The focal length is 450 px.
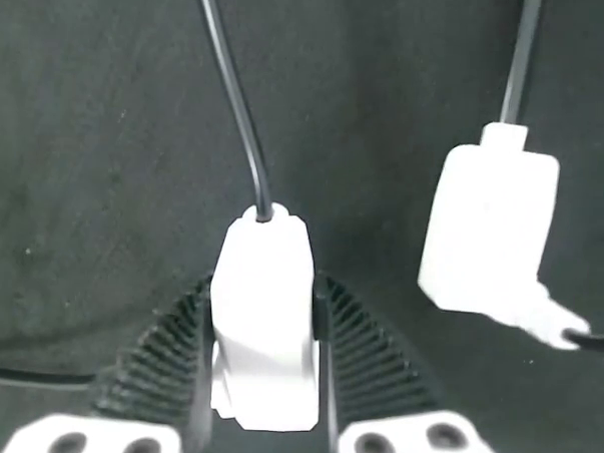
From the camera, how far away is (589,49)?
136mm

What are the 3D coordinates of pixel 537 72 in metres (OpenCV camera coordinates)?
(0.070, -0.046, 0.137)

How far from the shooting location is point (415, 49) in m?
0.14

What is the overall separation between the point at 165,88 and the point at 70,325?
0.283ft

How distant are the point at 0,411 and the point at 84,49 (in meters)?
0.13

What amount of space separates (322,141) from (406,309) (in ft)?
0.21

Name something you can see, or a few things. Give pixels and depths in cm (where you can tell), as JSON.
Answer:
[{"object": "black cord", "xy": [238, 111]}, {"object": "white plug", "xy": [264, 338], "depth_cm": 11.0}, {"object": "white block", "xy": [491, 237], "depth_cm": 12.3}]

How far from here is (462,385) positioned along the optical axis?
166mm

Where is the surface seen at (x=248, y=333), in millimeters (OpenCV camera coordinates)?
(-13, 26, 110)

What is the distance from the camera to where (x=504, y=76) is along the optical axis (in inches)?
5.43

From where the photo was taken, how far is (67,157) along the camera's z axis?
142mm

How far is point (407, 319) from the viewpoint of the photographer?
0.16 metres

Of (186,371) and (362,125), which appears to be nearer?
(186,371)

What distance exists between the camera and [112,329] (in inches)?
6.13

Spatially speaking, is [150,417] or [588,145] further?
[588,145]

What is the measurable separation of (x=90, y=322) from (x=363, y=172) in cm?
10.5

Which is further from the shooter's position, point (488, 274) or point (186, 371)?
point (488, 274)

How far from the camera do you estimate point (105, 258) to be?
0.491 feet
